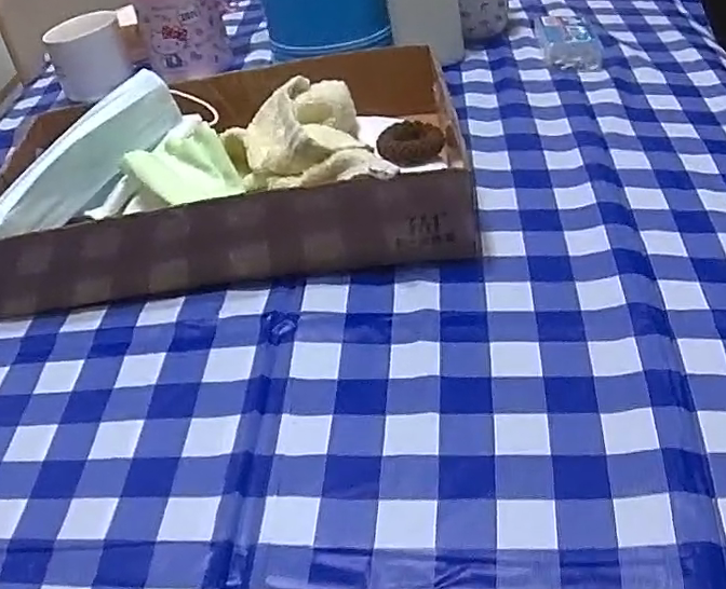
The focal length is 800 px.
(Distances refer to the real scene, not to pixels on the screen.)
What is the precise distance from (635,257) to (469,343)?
0.135 meters

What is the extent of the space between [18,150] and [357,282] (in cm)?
30.8

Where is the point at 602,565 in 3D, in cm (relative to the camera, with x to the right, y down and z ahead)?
(10.9, 11.4, 33.2)

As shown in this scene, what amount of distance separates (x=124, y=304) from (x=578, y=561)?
332 millimetres

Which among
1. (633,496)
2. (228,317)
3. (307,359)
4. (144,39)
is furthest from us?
(144,39)

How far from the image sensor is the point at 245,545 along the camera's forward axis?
0.359 m

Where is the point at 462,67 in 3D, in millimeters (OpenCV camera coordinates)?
(100, -222, 758)

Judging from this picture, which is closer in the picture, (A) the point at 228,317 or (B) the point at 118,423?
(B) the point at 118,423

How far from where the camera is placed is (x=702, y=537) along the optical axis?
337mm

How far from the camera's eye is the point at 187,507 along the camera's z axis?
38.0 centimetres

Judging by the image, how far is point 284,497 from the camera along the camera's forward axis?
1.243 feet

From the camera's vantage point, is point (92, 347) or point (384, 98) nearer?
point (92, 347)

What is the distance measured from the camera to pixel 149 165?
533 mm

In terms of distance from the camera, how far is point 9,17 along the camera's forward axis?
1.522 m

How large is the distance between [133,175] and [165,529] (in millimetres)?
268

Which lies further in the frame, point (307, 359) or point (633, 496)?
point (307, 359)

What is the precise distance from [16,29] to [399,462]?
151.4cm

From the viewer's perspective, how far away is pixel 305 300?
49.5 cm

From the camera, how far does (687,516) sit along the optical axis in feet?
1.137

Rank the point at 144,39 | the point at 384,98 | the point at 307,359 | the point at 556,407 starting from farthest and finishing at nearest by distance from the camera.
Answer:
the point at 144,39
the point at 384,98
the point at 307,359
the point at 556,407

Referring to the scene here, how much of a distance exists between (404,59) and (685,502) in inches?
16.62

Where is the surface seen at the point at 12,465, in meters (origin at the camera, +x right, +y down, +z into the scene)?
(-0.197, 0.092, 0.417)

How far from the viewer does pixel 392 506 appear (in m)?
0.369
